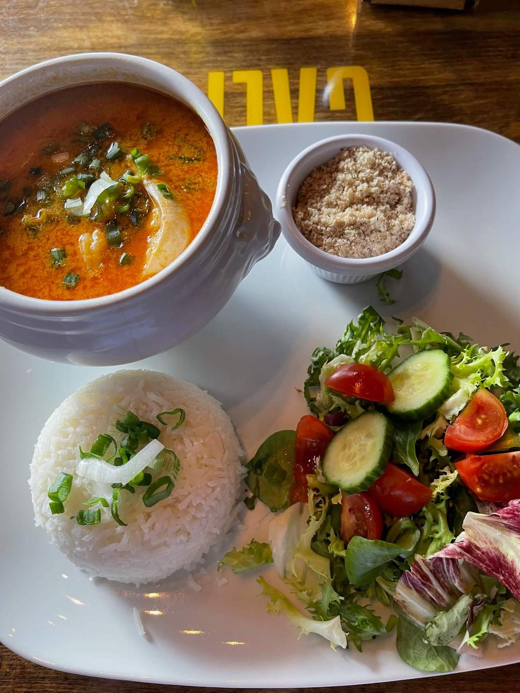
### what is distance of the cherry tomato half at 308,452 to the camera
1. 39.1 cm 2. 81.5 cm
1

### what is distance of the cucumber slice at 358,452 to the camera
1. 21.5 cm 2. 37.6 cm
2

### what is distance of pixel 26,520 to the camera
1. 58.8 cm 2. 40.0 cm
2

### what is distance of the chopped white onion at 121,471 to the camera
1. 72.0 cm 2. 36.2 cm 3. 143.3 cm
2

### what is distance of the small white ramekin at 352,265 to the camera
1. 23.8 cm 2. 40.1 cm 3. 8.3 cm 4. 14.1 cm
2

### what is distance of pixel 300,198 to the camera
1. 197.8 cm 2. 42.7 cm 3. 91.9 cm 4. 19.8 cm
2

